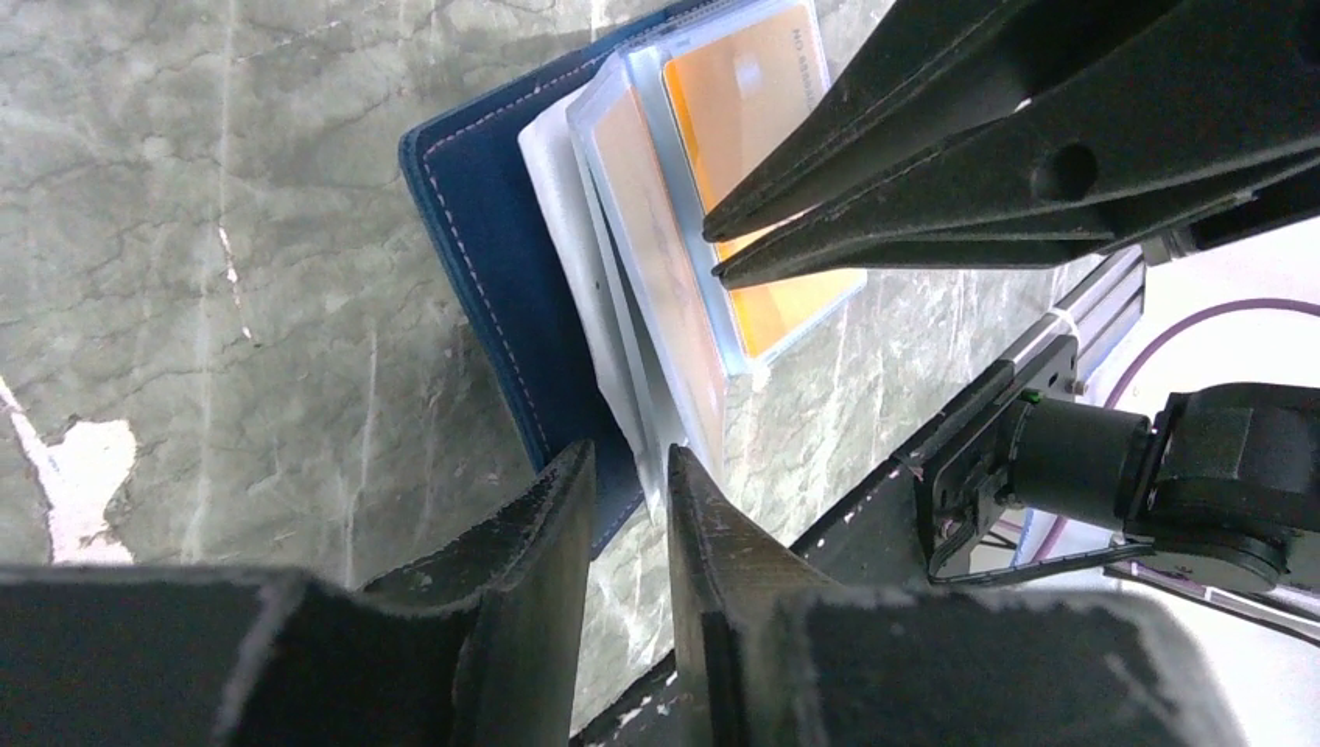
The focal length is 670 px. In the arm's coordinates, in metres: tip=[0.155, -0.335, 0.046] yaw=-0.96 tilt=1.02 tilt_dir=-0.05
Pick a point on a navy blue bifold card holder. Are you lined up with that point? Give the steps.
Navy blue bifold card holder: at (459, 156)
Where the gripper would land if lowered straight down: (630, 456)
Gap right in the picture ≈ -0.038 m
Gap up in the picture ≈ 0.059 m
Picture right, in the arm's axes = (cos(yaw), sin(yaw)) = (cos(-0.96), sin(-0.96)) = (0.574, -0.819)
Picture up, in the arm's axes = (-sin(yaw), cos(yaw)) = (0.819, 0.574)
Move = gap right × picture right + gap up × picture up = -0.038 × (0.574, -0.819) + 0.059 × (0.819, 0.574) = (0.027, 0.065) m
New position = tip + move = (0.155, -0.335) + (0.027, 0.065) = (0.182, -0.270) m
Length of the move = √(0.027² + 0.065²) = 0.070 m
Lined up (within 0.02 m)? 0.070 ≥ 0.02, so no
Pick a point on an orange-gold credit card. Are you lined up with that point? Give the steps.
Orange-gold credit card: at (744, 84)
Where the gripper would land if lowered straight down: (630, 456)
Gap right in the picture ≈ 0.048 m
Gap up in the picture ≈ 0.090 m
Picture right, in the arm's axes = (cos(yaw), sin(yaw)) = (cos(-0.96), sin(-0.96)) = (0.574, -0.819)
Picture up, in the arm's axes = (-sin(yaw), cos(yaw)) = (0.819, 0.574)
Move = gap right × picture right + gap up × picture up = 0.048 × (0.574, -0.819) + 0.090 × (0.819, 0.574) = (0.101, 0.012) m
New position = tip + move = (0.155, -0.335) + (0.101, 0.012) = (0.256, -0.323) m
Length of the move = √(0.101² + 0.012²) = 0.102 m
Lined up (within 0.02 m)? 0.102 ≥ 0.02, so no
